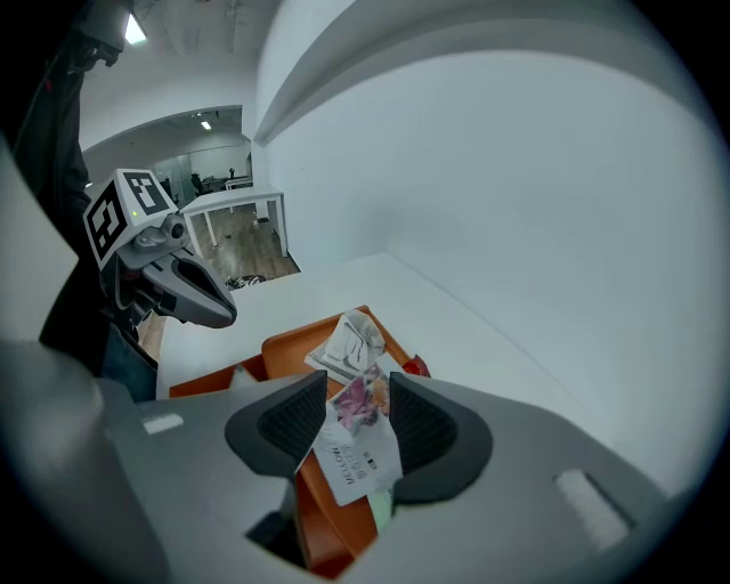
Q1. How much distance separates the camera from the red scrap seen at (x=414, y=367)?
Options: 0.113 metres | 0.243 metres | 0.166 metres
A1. 0.166 metres

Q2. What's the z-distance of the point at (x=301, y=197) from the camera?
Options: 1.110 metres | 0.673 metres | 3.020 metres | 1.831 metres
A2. 1.110 metres

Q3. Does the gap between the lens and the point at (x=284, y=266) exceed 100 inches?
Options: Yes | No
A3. No

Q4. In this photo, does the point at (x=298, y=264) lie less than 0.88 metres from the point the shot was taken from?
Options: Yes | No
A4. No

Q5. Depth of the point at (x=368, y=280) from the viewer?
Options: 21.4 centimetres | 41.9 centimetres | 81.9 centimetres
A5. 41.9 centimetres

